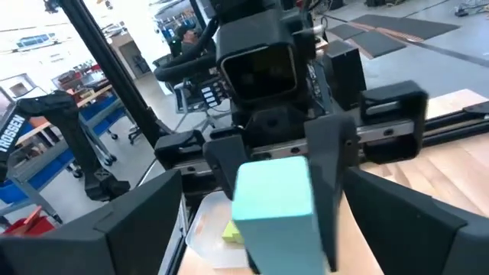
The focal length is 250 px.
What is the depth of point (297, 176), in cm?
10.1
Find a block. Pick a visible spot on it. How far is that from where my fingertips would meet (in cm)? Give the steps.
Where the fingertips would meet: pixel (267, 176), depth ≈ 10.9 cm
Block: pixel (273, 212), depth ≈ 9.0 cm
Ahead = object depth - fingertip depth = 9.0 - 10.9 = -1.9 cm
Right of the fingertips ≈ 0.1 cm
Down from the fingertips ≈ 1.0 cm
Straight-line distance = √(ahead² + right² + down²) = √((-1.9)² + 0.1² + 1.0²) = 2.1 cm
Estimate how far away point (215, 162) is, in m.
0.167
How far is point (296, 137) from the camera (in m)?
0.178
